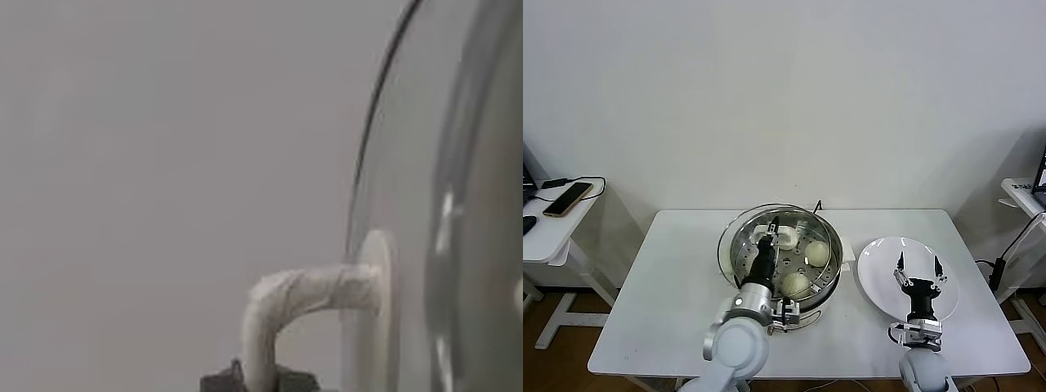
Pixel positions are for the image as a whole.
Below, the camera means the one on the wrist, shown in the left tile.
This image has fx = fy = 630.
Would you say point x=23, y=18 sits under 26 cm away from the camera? no
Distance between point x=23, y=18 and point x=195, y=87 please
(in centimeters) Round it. 16 cm
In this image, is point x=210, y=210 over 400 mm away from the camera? yes
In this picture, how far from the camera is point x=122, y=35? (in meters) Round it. Looks like 0.55 m.
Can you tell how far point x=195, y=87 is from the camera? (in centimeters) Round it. 55 cm, roughly.
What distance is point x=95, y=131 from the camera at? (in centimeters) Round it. It's roughly 54 cm from the lens.
